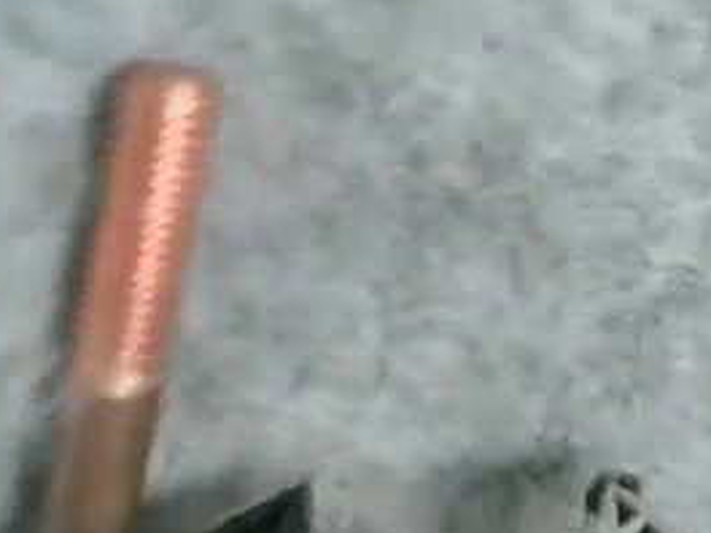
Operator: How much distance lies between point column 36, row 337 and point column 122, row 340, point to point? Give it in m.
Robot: 0.010 m
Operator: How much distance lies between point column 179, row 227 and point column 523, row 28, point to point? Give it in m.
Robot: 0.036 m
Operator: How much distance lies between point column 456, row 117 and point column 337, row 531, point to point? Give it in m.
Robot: 0.047 m
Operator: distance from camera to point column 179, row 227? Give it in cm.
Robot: 11.0 cm
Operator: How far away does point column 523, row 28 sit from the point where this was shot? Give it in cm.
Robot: 10.9 cm
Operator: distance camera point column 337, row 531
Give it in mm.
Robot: 129 mm
